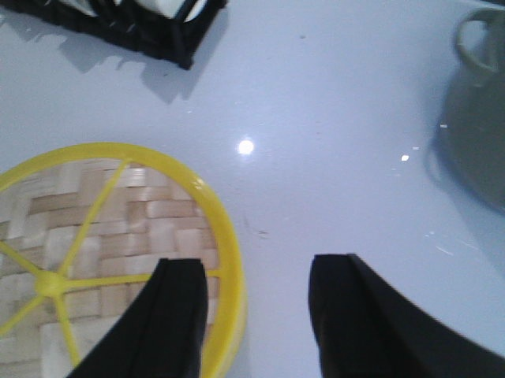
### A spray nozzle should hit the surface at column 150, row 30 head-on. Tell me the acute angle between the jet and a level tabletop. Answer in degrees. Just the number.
87

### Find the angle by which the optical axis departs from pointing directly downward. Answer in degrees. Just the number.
20

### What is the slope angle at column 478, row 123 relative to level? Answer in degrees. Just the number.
88

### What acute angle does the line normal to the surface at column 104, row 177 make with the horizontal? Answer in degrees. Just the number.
77

